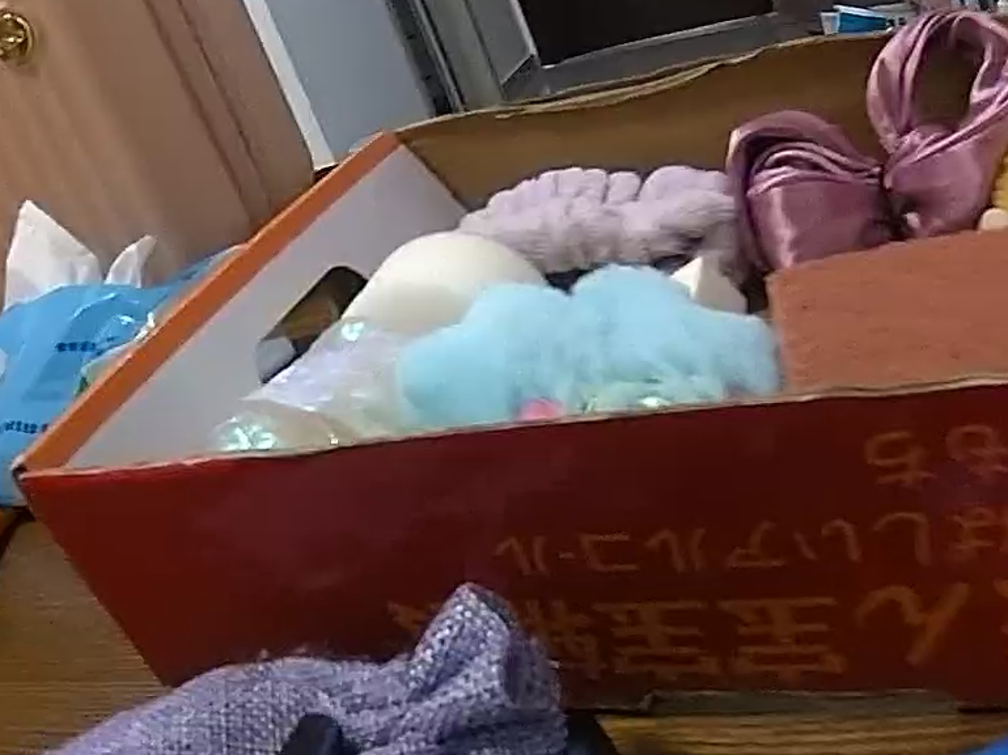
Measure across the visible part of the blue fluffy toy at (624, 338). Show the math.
Physical span ≈ 8.4 cm
Opposite edges: (400, 360), (767, 324)
Apparent span = sqrt((767 - 400)^2 + (360 - 324)^2) = 369 px
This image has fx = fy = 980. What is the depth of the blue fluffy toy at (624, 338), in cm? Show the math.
Distance = focal length * physical span / apparent span = 980 * 8.4 / 369 = 22.3 cm
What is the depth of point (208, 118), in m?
0.424
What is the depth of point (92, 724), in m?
0.243
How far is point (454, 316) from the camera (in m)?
0.234
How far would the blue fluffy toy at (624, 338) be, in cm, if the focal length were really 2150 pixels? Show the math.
Distance = focal length * physical span / apparent span = 2150 * 8.4 / 369 = 48.9 cm
